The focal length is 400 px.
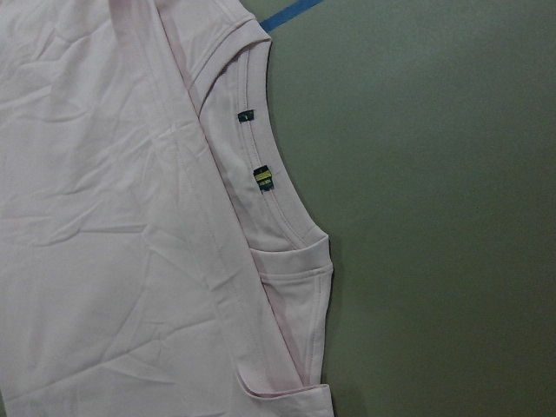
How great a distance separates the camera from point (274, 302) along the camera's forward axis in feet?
0.954

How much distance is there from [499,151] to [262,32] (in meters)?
0.185

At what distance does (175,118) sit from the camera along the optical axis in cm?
32.6

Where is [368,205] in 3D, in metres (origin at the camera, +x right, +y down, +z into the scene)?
(0.060, -0.001, 0.270)

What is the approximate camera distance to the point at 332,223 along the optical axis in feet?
0.913

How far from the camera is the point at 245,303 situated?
0.294m

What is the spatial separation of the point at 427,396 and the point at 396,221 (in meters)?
0.112

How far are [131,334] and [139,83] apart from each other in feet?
0.693

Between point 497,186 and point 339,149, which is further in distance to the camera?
point 339,149

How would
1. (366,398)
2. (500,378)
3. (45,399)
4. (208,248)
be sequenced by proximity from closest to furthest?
(500,378)
(366,398)
(208,248)
(45,399)

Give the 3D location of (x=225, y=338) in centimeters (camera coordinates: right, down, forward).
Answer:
(-4.0, 9.8, 30.1)

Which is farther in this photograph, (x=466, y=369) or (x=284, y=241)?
(x=284, y=241)

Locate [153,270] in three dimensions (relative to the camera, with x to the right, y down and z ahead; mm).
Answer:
(-103, 52, 330)

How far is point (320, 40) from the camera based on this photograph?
0.286 meters

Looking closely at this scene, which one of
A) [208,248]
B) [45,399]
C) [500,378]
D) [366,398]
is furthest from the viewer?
[45,399]

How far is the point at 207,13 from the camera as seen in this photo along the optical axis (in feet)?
1.041

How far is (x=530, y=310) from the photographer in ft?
0.768

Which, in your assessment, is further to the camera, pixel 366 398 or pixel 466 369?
pixel 366 398

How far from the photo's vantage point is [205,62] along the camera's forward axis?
1.042 ft

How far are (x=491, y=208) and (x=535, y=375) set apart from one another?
0.327 feet

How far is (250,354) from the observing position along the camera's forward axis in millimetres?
291

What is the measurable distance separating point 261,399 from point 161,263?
0.130 m

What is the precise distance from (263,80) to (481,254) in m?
0.192
